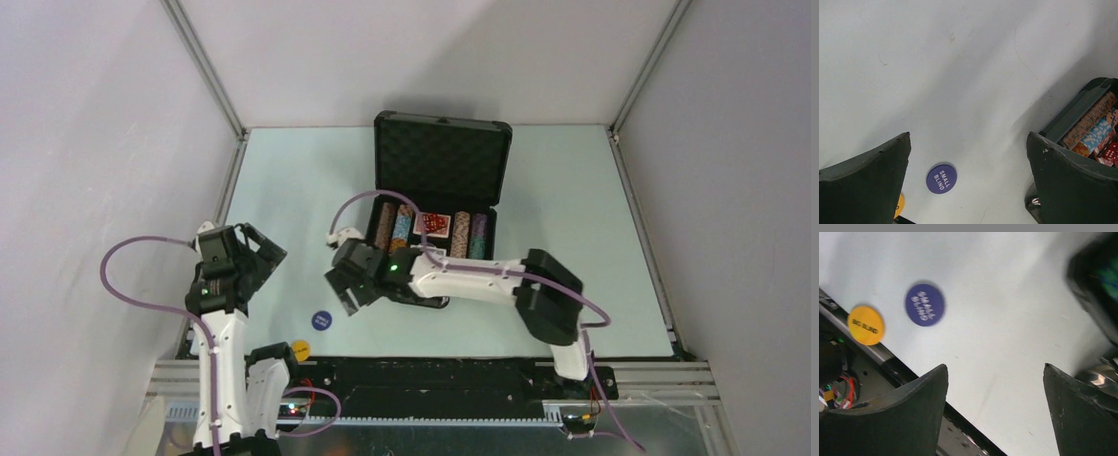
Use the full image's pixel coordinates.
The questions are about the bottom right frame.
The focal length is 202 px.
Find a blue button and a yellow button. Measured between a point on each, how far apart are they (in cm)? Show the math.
Blue button: at (924, 304), depth ~ 22.5 cm
Yellow button: at (866, 324), depth ~ 24.3 cm
Offset across the image ~ 8.2 cm
Depth offset = 24.3 - 22.5 = 1.8 cm
Total distance = sqrt(offset across the image**2 + depth offset**2) = sqrt(8.2**2 + 1.8**2) = 8.4 cm
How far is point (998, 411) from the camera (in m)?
0.24
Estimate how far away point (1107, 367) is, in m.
0.17
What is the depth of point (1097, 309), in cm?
15.2
